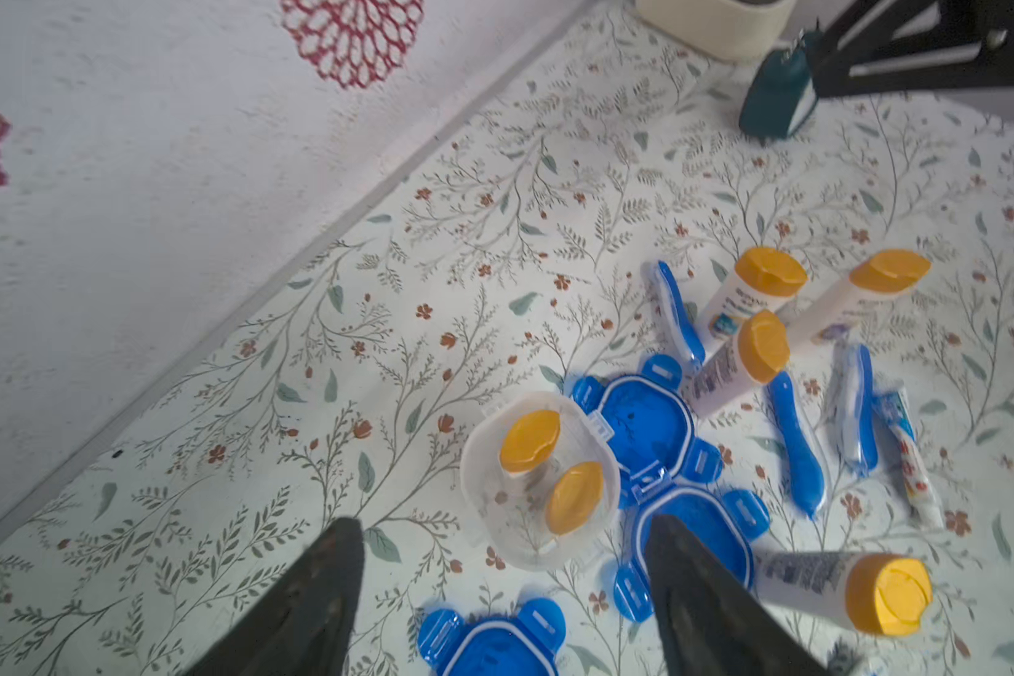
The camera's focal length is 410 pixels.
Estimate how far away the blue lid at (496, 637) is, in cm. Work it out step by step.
Actual span ≈ 10.2 cm
Endpoints: (418, 637), (565, 637)
Span in the image = 565 − 418 = 147 px
Depth = focal length × actual span ÷ span in the image = 410 × 10.2 ÷ 147 = 28.4 cm
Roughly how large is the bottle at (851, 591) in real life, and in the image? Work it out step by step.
Actual span ≈ 10.9 cm
Endpoints: (754, 585), (932, 597)
Span in the image = √((932 − 754)² + (597 − 585)²) = 178 px
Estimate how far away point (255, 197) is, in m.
0.381
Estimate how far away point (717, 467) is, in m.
0.334
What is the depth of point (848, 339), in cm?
38.6
